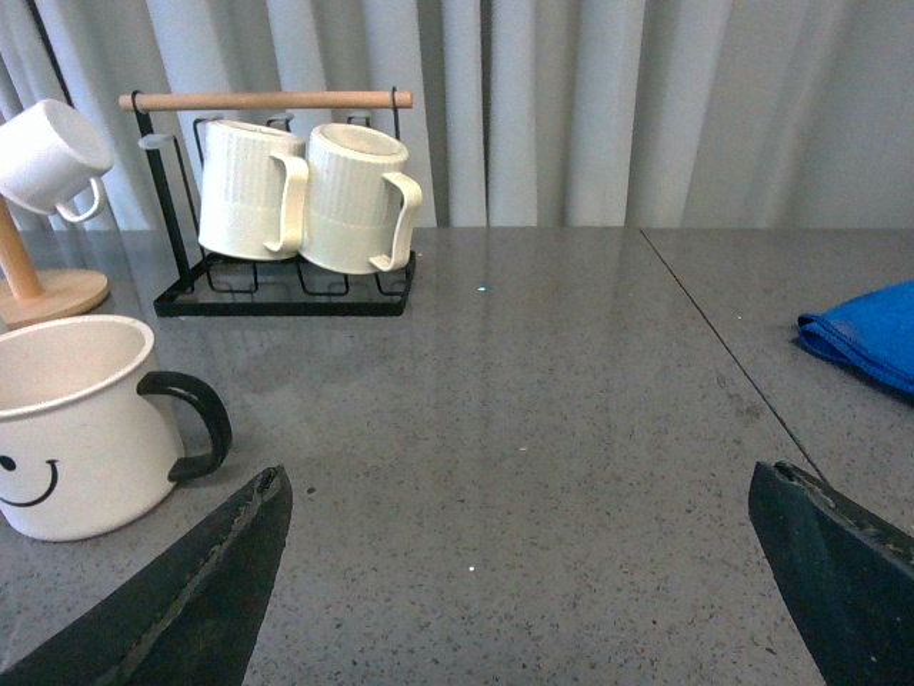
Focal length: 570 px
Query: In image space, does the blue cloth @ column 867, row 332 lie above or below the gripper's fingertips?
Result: Above
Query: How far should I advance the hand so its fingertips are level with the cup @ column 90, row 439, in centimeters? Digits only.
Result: 13.1
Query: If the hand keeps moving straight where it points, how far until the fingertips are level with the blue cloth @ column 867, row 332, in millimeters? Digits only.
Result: 278
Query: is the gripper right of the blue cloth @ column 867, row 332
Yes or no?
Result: No
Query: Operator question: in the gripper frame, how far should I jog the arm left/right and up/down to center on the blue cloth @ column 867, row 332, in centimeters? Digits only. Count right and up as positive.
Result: (28.2, -12.0)
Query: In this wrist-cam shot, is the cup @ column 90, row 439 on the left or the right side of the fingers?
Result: left
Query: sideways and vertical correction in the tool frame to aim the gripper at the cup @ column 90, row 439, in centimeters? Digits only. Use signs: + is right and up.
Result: (-18.0, -9.8)
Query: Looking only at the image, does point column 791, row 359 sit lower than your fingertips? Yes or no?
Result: No
